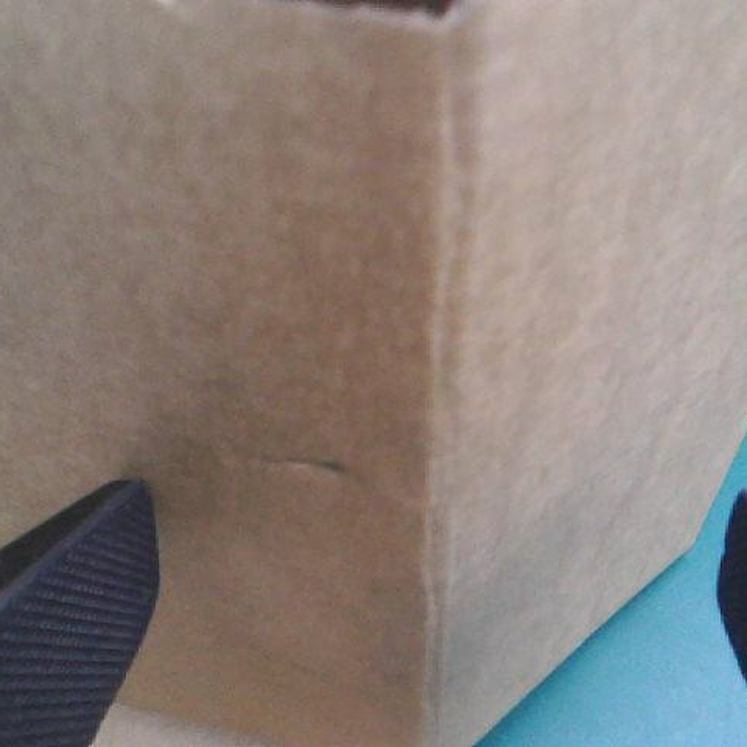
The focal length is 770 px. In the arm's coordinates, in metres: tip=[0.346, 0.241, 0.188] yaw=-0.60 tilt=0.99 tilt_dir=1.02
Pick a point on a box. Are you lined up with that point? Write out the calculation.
Box: pixel (425, 296)
Where the gripper would land if lowered vertically: (441, 539)
Offset right in the image ≈ 0.001 m
Offset up in the image ≈ 0.002 m
Image right, in the arm's axes = (cos(yaw), sin(yaw)) = (cos(-0.60), sin(-0.60)) = (0.825, -0.565)
Image up, in the arm's axes = (-sin(yaw), cos(yaw)) = (0.565, 0.825)
Move = offset right * image right + offset up * image up = 0.001 * (0.825, -0.565) + 0.002 * (0.565, 0.825) = (0.002, 0.001) m
Goal = tip + move = (0.346, 0.241) + (0.002, 0.001) = (0.348, 0.242) m
Length of the move = sqrt(0.002^2 + 0.001^2) = 0.002 m
Lined up (within 0.02 m)? 0.002 < 0.02, so yes
